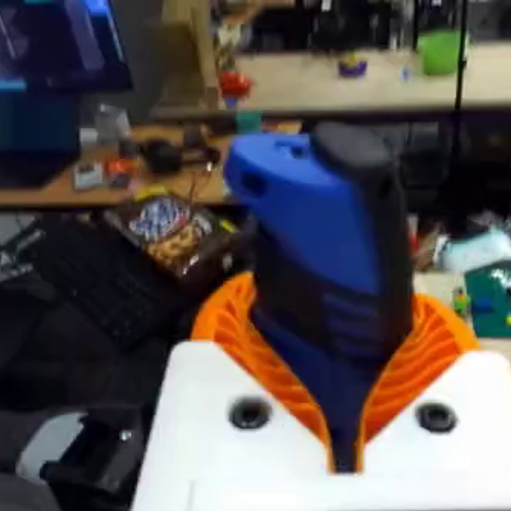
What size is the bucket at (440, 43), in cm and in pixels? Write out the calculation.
True size: about 18.1 cm
Edge pixels: (439, 31), (439, 73)
Apparent size = 73 - 31 = 42 px
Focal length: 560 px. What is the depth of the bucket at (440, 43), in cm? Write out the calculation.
Depth = focal length * true size / apparent size = 560 * 18.1 / 42 = 241.3 cm
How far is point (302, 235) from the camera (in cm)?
15.1
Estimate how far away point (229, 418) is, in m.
0.135
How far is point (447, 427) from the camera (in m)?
0.138
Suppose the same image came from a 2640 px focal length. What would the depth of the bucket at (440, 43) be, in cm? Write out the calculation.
Depth = focal length * true size / apparent size = 2640 * 18.1 / 42 = 1137.7 cm
